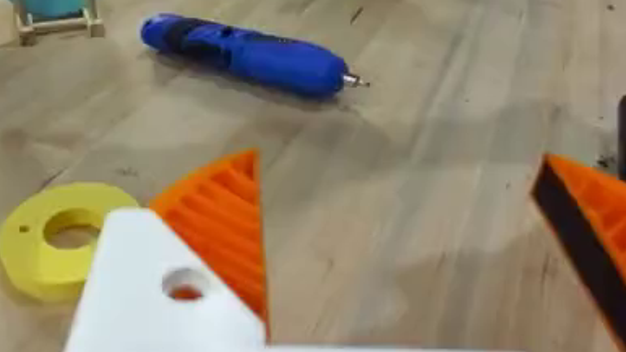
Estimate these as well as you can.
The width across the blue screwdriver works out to 4.4 centimetres.
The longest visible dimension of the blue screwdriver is 22.4 centimetres.
